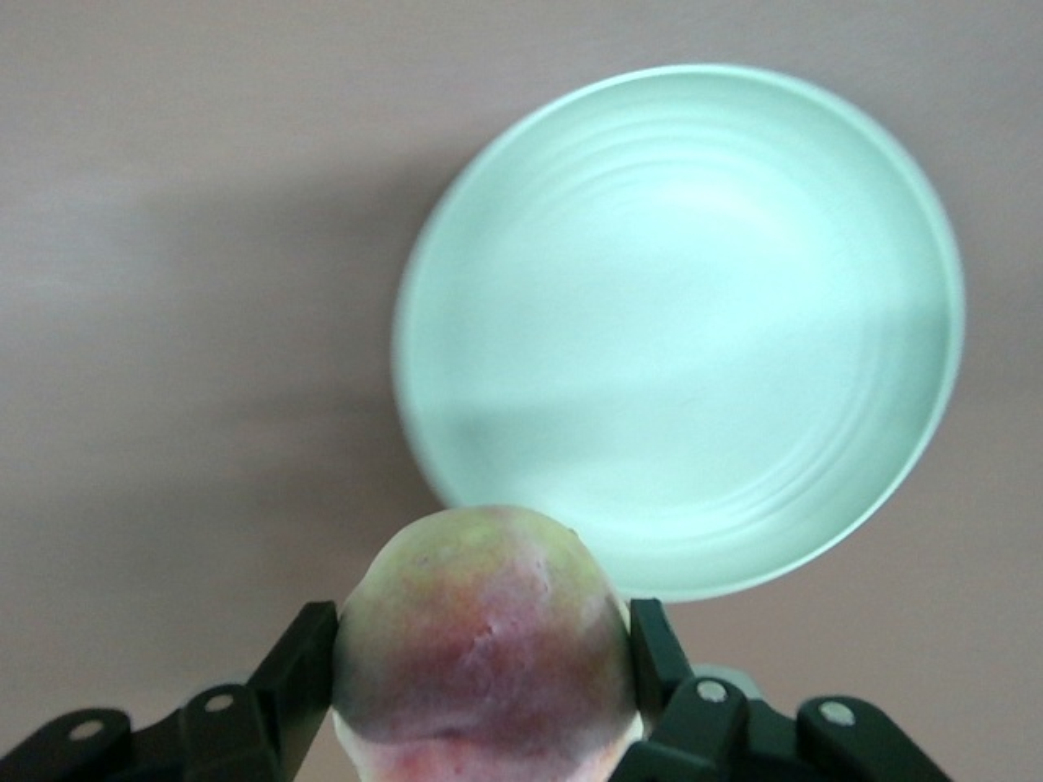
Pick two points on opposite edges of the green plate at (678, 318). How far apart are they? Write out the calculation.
Real size: about 22.7 cm
Opposite edges: (442, 200), (927, 444)
Size in pixels = sqrt((927 - 442)^2 + (444 - 200)^2) = 543 px
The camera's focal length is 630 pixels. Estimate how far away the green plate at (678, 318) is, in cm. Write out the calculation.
Distance from the camera = focal length * real size / size in pixels = 630 * 22.7 / 543 = 26.3 cm
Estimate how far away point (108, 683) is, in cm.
35.3
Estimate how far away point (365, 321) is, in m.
0.279
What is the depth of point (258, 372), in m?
0.288
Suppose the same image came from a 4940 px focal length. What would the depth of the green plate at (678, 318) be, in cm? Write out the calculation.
Distance from the camera = focal length * real size / size in pixels = 4940 * 22.7 / 543 = 206.5 cm
